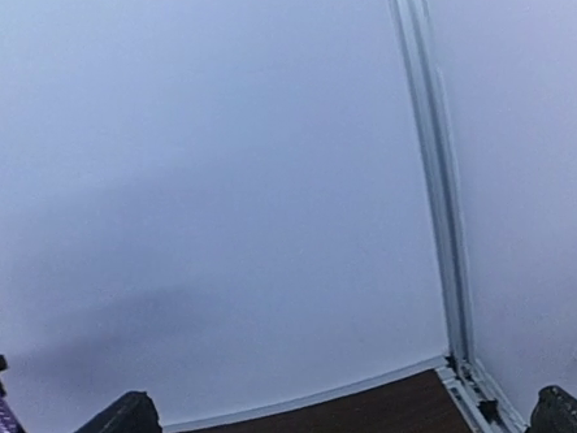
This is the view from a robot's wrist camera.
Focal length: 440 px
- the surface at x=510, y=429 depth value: 0.44 metres
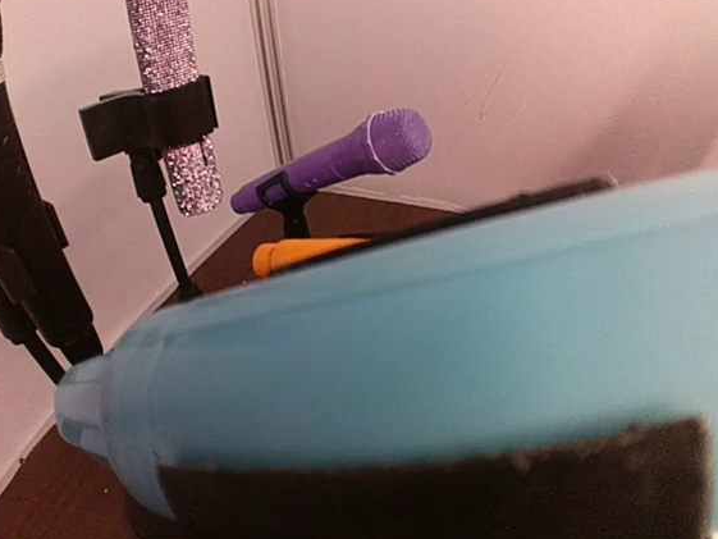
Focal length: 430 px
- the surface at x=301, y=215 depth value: 0.41 metres
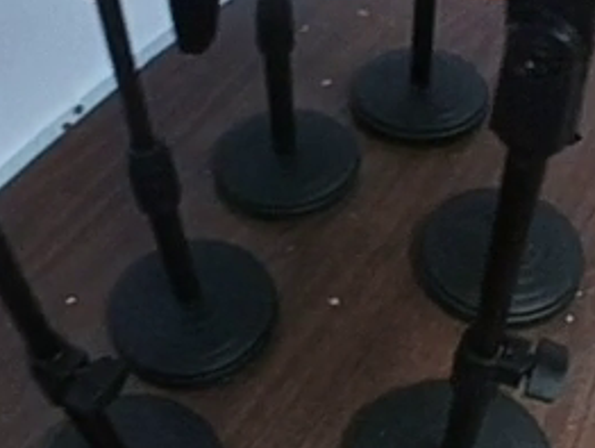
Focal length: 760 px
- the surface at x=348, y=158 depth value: 0.55 metres
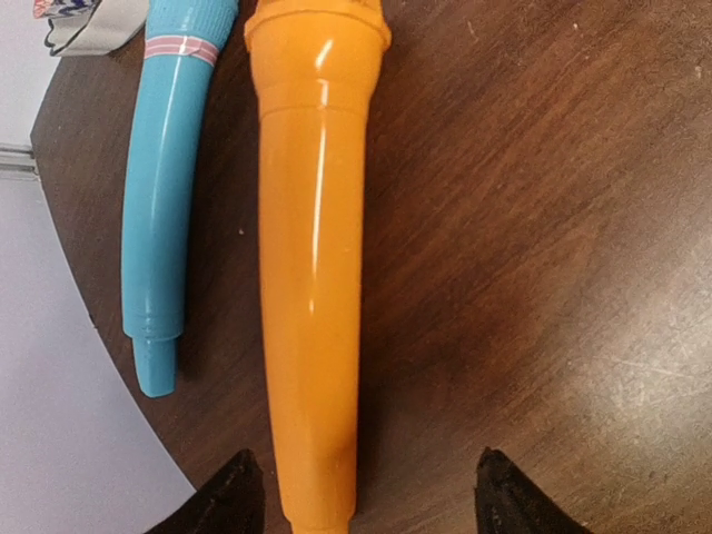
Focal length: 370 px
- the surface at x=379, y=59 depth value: 0.11 metres
